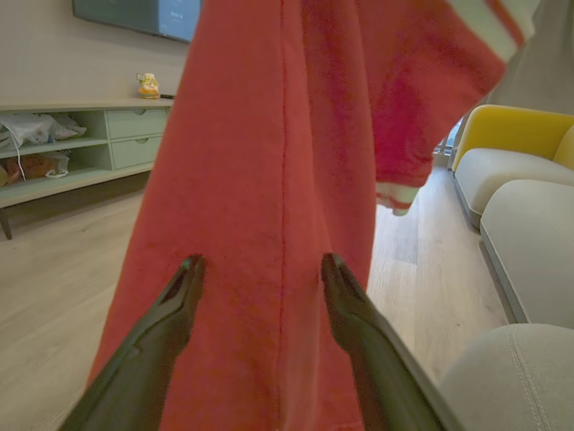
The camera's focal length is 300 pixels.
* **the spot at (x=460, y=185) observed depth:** 214.7 cm
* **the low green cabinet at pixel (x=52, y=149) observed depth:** 118.6 cm
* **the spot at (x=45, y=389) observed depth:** 58.1 cm
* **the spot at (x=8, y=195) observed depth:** 106.1 cm
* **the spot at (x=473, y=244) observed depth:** 152.4 cm
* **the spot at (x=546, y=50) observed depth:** 267.4 cm
